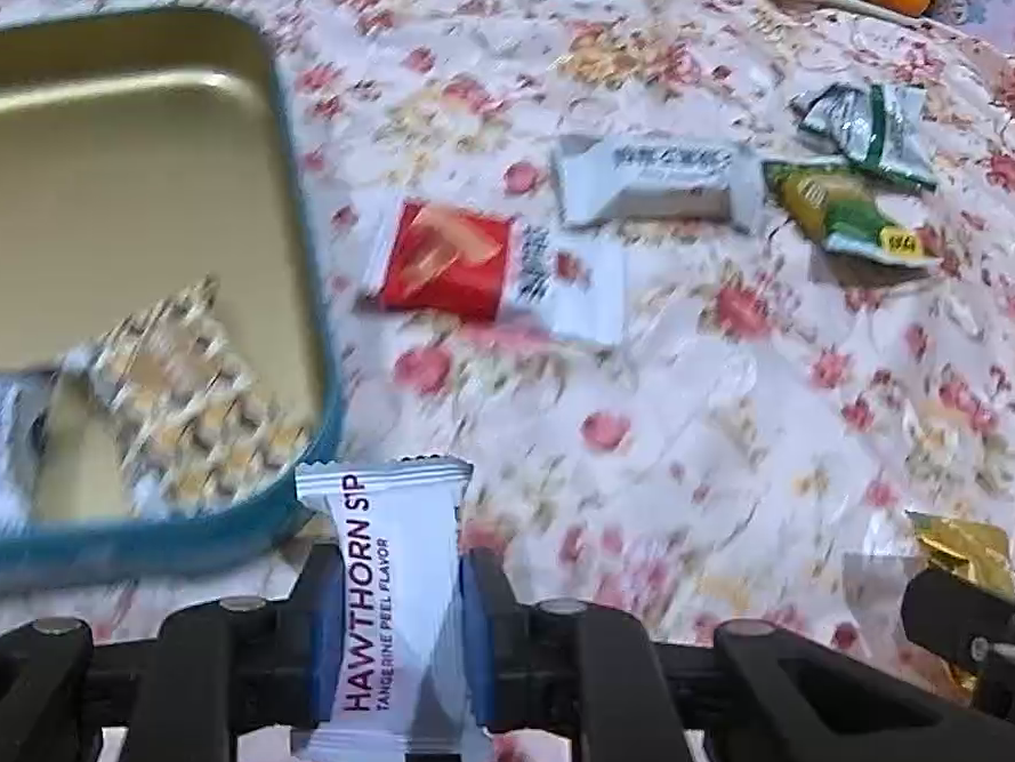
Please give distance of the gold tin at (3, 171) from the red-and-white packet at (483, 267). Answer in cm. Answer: 17.6 centimeters
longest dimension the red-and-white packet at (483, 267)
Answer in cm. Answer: 7.9 centimeters
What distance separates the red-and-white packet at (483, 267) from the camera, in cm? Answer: 25.3 centimeters
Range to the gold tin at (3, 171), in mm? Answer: 278 millimeters
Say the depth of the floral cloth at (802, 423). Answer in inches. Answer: 9.6 inches
